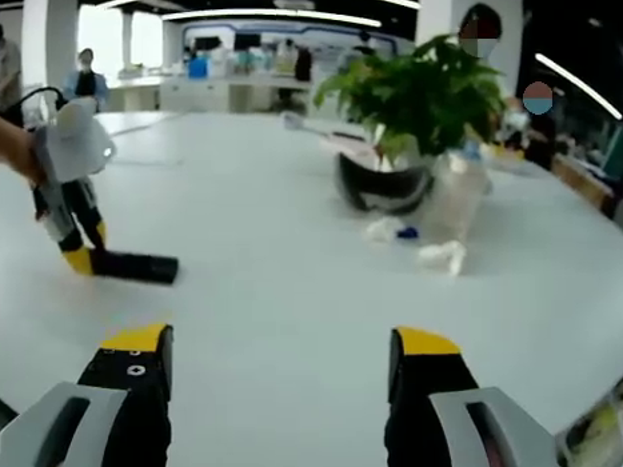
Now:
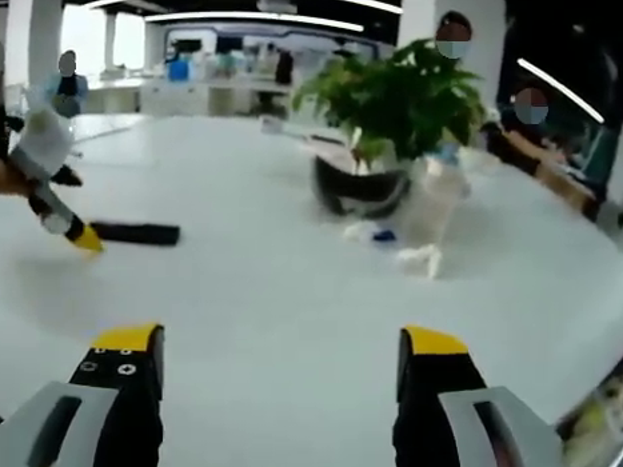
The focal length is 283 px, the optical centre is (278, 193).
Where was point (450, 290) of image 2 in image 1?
[471, 287]
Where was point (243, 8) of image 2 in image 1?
[260, 5]
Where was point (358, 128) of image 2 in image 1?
[380, 125]
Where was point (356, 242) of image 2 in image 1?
[380, 239]
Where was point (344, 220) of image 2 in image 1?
[368, 217]
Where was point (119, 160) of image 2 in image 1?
[140, 158]
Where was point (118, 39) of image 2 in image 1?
[135, 38]
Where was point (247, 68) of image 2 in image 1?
[266, 65]
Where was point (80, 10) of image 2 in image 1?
[96, 9]
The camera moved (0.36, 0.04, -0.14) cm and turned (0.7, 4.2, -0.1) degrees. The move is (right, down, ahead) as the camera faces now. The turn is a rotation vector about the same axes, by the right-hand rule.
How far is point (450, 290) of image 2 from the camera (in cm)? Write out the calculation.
Same point in image 1: (471, 287)
Lens distortion: too large to triangulate
Estimated depth ≈ 31.3 cm
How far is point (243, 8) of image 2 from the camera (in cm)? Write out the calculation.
Same point in image 1: (260, 5)
Lens distortion: too large to triangulate
Estimated depth ≈ 434.2 cm
